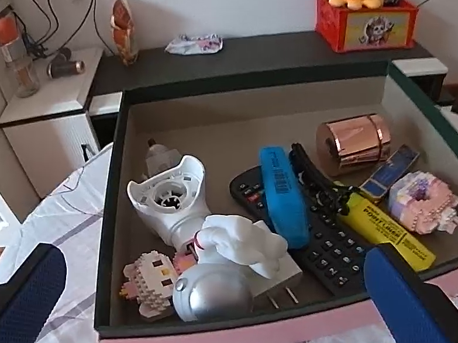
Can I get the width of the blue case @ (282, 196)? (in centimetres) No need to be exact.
About 3 centimetres

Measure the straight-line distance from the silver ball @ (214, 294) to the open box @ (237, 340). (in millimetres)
About 32 millimetres

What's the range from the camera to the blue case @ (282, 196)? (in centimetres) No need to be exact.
About 25 centimetres

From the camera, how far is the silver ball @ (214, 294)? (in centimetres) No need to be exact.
About 18 centimetres

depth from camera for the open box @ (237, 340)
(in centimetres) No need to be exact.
About 18 centimetres

